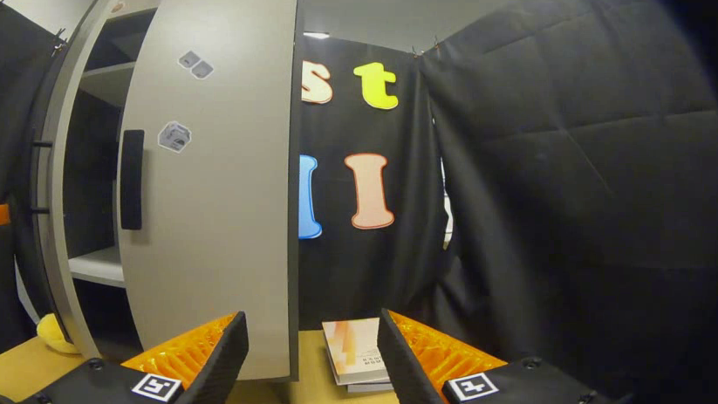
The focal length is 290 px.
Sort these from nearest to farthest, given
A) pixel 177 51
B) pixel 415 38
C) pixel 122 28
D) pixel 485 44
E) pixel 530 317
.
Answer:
1. pixel 177 51
2. pixel 122 28
3. pixel 530 317
4. pixel 485 44
5. pixel 415 38

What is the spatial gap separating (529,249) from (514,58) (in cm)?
73.1

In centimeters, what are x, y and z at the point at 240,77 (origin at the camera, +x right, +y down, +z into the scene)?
(-16.5, -20.7, 33.8)

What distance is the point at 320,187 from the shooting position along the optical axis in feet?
3.047

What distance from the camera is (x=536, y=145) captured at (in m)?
0.719

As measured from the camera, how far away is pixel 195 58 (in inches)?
11.91

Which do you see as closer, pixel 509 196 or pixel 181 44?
pixel 181 44

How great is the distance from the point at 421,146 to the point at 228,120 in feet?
2.996

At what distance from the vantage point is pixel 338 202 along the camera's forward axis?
0.954 meters

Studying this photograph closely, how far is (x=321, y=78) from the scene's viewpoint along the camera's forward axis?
98.7 centimetres

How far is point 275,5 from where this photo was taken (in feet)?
1.163

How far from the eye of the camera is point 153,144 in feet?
0.938

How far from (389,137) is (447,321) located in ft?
2.849

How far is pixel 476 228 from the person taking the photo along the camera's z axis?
944 millimetres

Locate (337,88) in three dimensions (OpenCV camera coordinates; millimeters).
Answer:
(-73, -510, 1020)

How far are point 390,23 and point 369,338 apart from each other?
5.056 feet

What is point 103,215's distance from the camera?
1.583ft

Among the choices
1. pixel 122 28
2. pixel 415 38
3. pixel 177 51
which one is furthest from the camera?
pixel 415 38

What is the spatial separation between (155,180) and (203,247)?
12.3 cm

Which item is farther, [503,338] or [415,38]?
[415,38]

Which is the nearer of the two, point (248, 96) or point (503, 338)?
point (248, 96)

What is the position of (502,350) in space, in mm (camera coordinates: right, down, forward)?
(528, 573, 744)

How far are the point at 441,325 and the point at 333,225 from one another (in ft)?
2.130
